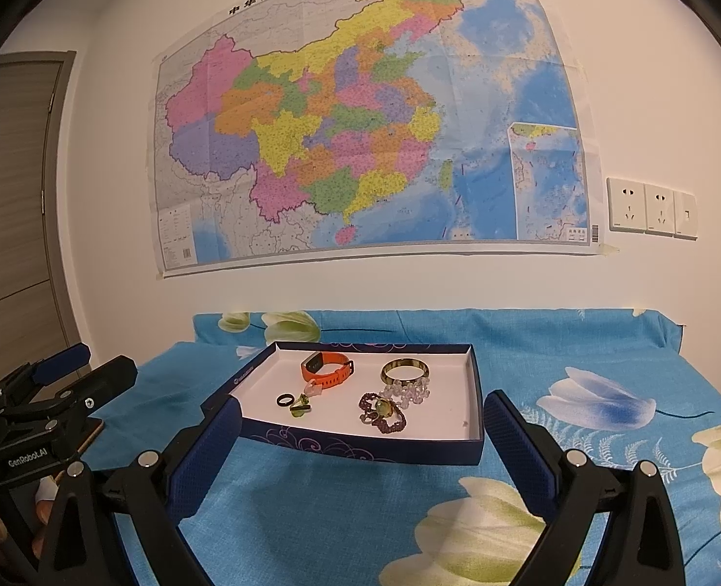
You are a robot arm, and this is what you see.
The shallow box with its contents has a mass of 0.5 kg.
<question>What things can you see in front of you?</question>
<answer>I can see a shallow box of bracelets and other small accessories, a blue floral cloth, a map, wall sockets, a door and parts of robot grippers.</answer>
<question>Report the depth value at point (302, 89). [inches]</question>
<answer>17.2</answer>
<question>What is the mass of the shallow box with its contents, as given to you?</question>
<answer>The shallow box with its contents has a mass of 0.5 kg.</answer>
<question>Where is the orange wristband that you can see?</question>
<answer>The orange wristband is in the shallow box, which is on the blue floral cloth.</answer>
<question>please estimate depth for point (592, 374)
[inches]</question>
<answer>11.5</answer>
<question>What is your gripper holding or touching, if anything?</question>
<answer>Nothing; it's empty.</answer>
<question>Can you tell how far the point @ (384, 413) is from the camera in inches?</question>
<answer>11.6</answer>
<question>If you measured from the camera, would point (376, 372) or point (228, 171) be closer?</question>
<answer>point (376, 372)</answer>
